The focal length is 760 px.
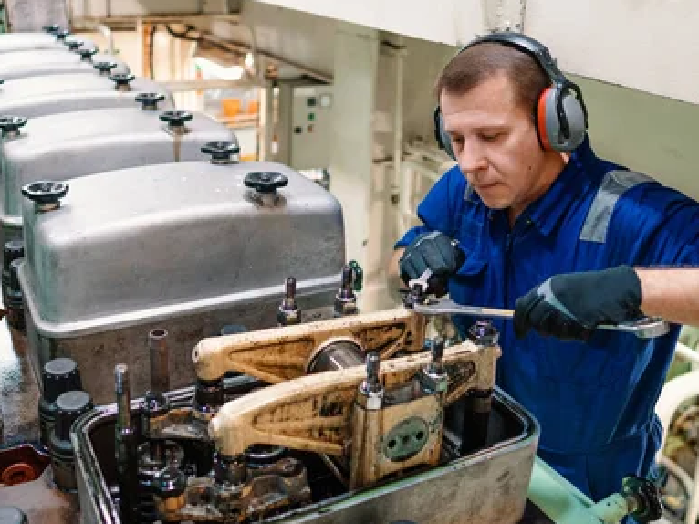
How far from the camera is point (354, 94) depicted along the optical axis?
310cm

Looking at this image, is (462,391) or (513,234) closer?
(462,391)

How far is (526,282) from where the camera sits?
1.52 m

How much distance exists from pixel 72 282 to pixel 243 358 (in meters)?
0.40

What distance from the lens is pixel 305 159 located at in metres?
4.40

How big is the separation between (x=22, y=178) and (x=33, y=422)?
57 centimetres

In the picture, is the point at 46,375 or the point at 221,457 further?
the point at 46,375

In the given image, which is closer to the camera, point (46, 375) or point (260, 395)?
point (260, 395)

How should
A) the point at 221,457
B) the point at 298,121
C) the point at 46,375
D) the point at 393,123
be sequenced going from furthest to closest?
the point at 298,121 > the point at 393,123 > the point at 46,375 > the point at 221,457

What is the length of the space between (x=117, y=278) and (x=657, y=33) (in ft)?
2.96

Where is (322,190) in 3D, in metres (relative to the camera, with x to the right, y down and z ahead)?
(-0.05, -0.13, 1.38)

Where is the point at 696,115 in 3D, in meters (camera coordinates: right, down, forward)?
(0.83, -0.35, 1.80)

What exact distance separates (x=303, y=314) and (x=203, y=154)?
1.78ft

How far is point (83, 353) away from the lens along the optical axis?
1188 millimetres

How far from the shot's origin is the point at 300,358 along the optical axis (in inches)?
37.4

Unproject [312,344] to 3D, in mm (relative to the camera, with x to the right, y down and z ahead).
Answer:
(-45, 102, 946)

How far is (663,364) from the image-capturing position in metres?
1.47

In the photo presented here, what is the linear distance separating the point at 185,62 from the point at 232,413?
6.09m

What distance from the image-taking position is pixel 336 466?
2.95 ft

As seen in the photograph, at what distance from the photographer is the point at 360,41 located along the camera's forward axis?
298 centimetres

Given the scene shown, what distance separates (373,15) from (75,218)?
1.01 metres

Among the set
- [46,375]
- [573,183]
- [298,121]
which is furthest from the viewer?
[298,121]

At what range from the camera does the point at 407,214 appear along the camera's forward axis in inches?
126
